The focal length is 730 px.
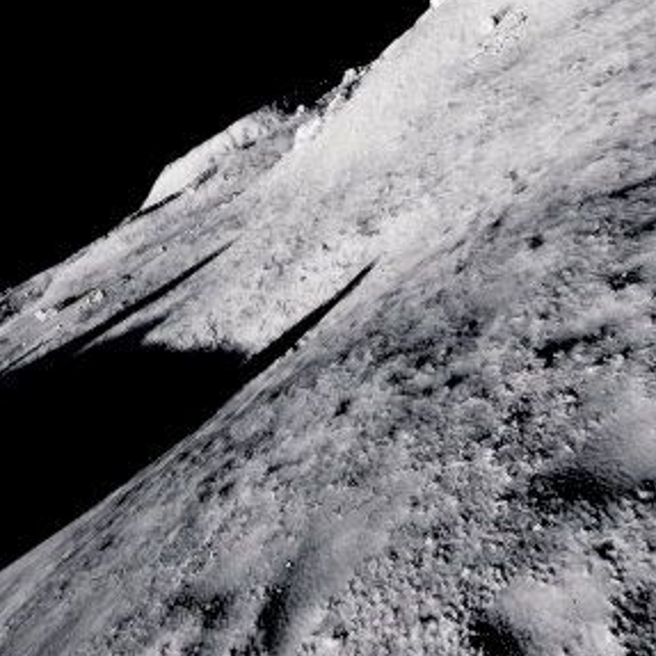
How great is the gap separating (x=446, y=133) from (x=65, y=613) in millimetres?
44566

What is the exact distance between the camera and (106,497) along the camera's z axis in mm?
28697

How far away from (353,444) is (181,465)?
7.58 m

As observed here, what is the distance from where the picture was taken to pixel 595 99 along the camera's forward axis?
24.8 meters

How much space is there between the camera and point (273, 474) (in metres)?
9.21

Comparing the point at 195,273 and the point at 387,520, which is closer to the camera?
the point at 387,520

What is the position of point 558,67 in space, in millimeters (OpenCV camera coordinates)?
(13510, -15327, 39646)

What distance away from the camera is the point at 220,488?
10.7 m

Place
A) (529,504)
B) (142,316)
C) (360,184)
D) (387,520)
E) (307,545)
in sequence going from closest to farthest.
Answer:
1. (529,504)
2. (387,520)
3. (307,545)
4. (360,184)
5. (142,316)

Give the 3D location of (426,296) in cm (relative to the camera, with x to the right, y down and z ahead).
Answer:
(178, -60, 1278)

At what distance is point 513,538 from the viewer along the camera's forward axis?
4561 mm

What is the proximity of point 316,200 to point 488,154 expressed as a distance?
34.4 m

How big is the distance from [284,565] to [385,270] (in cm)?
2667

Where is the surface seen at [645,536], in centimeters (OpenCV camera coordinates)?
(167, 108, 375)

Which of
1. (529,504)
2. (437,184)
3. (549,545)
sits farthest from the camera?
(437,184)

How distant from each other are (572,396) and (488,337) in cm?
262

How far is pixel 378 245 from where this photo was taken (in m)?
41.1

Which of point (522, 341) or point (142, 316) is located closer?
point (522, 341)

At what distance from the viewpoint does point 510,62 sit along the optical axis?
54.4 meters

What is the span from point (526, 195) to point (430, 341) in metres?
7.45

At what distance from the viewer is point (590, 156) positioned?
13.9m

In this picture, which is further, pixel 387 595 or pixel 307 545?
pixel 307 545

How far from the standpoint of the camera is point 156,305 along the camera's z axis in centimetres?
8095
